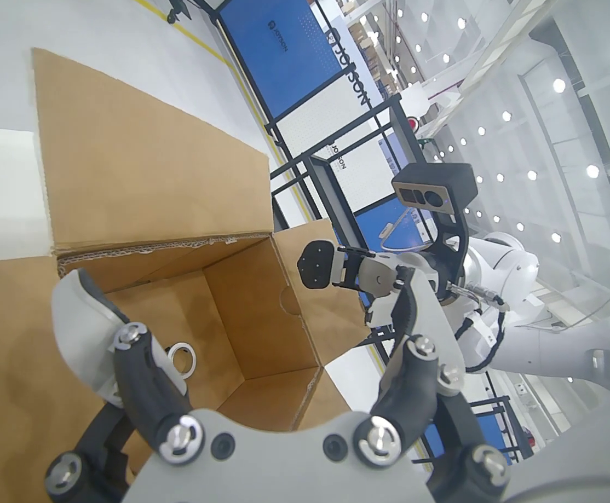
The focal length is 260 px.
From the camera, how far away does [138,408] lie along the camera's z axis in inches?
2.27

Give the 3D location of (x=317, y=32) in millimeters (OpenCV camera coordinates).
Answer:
(146, -2400, 2868)

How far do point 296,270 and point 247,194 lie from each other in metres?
0.147

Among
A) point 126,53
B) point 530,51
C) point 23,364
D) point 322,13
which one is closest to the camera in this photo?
point 23,364

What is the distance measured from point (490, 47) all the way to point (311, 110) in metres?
2.795

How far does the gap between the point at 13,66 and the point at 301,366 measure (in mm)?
1460

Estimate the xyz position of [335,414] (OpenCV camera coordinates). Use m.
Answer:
(0.043, 0.227, 0.356)

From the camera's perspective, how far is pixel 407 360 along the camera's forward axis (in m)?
0.085

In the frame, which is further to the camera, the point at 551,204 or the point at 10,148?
the point at 551,204

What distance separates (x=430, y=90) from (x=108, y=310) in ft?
17.962

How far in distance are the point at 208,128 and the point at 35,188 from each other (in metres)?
0.218

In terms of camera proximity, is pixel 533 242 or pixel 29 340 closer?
pixel 29 340

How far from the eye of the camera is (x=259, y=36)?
3.033 m

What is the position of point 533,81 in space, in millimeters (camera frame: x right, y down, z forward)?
(3352, -2492, 3879)

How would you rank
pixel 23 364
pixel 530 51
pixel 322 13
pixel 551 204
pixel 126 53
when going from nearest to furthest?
pixel 23 364
pixel 126 53
pixel 322 13
pixel 530 51
pixel 551 204

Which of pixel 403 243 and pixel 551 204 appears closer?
pixel 403 243

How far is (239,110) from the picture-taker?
265.8 cm

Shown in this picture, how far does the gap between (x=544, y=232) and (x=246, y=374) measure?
609.7cm

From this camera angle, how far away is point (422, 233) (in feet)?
10.094

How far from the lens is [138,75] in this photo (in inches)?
57.15

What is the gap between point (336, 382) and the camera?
2218 millimetres

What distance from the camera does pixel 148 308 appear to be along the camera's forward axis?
338mm

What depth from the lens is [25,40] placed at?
0.882m
